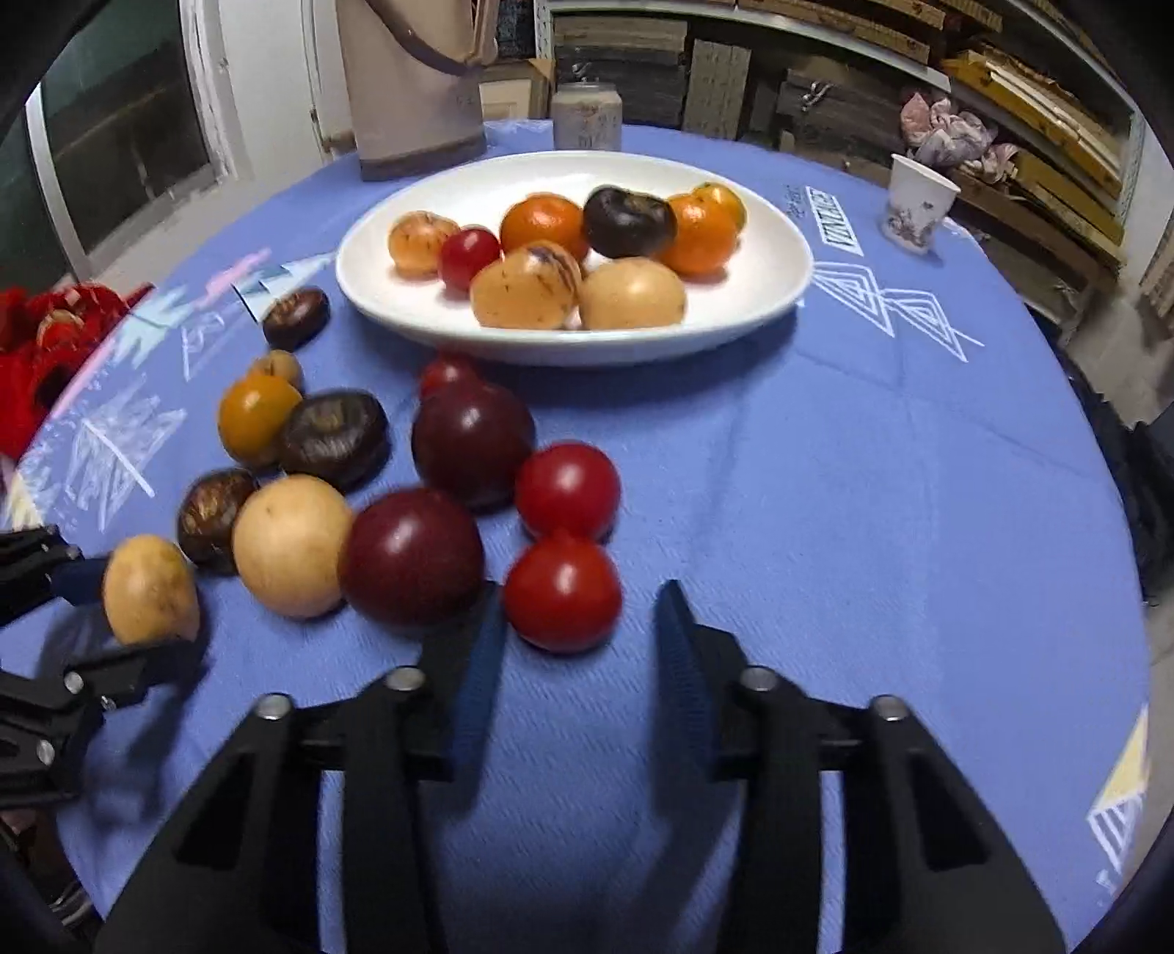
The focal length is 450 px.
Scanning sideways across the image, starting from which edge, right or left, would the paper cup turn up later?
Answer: left
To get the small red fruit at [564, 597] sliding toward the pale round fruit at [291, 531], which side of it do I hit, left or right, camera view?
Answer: right
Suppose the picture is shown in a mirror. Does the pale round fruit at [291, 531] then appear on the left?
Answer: no
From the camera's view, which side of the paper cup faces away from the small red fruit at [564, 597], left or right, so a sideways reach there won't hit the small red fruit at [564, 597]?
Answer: right
